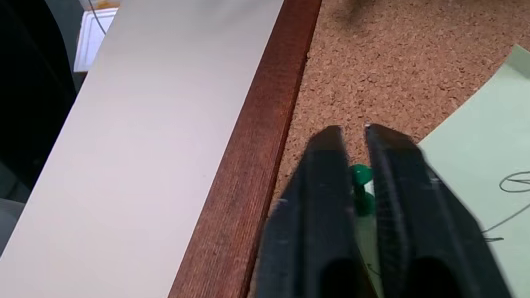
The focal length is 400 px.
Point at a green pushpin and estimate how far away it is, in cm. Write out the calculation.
Pixel: (361, 172)
Edges: (360, 164), (366, 215)
Size in the image = sqrt((366 - 360)**2 + (215 - 164)**2) = 51 px
Actual size ~ 1.2 cm
Distance from the camera = focal length * actual size / size in the image = 400 * 1.2 / 51 = 9.4 cm
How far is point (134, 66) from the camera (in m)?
0.182
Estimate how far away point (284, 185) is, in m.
0.109
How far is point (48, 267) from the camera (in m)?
0.111
